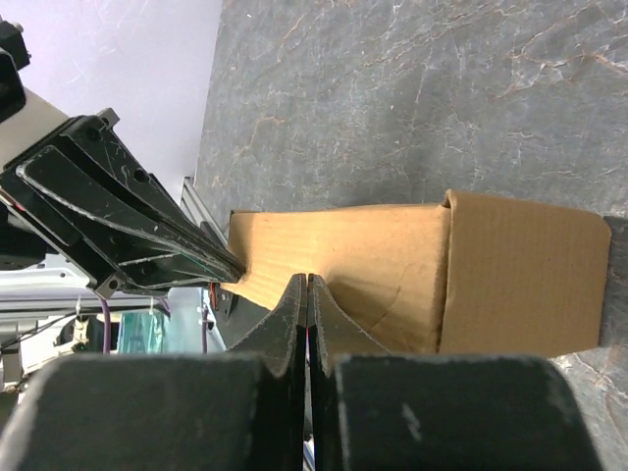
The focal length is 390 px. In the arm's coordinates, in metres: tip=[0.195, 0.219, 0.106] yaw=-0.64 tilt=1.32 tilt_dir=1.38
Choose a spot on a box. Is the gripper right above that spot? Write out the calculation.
Box: at (472, 274)
Where the gripper would land: (468, 286)
Gap right in the picture: about 0.062 m
Gap up in the picture: about -0.001 m
Picture right, in the arm's axes = (cos(yaw), sin(yaw)) = (cos(-0.64), sin(-0.64)) = (0.802, -0.597)
Picture up, in the arm's axes = (-sin(yaw), cos(yaw)) = (0.597, 0.802)
Move = gap right * picture right + gap up * picture up = 0.062 * (0.802, -0.597) + (-0.001) * (0.597, 0.802) = (0.049, -0.038) m
Goal = tip + move = (0.195, 0.219) + (0.049, -0.038) = (0.244, 0.181) m
Distance to move = sqrt(0.049^2 + (-0.038)^2) = 0.062 m
Lined up (within 0.02 m)? 0.062 >= 0.02, so no
